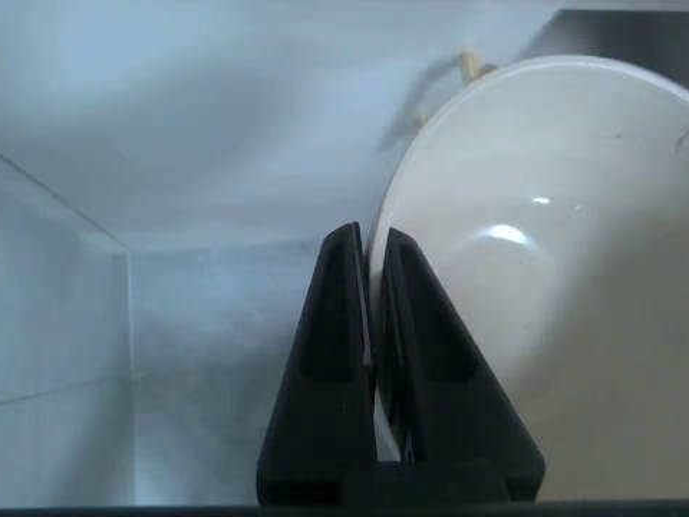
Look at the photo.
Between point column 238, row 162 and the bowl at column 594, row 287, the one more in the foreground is the bowl at column 594, row 287.
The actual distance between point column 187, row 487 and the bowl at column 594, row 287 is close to 839 millimetres.
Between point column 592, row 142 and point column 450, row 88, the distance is 224 millimetres.
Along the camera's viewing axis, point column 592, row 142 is 145 millimetres out.
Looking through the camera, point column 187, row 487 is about 809 millimetres away.
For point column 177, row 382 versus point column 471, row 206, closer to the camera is point column 471, row 206.
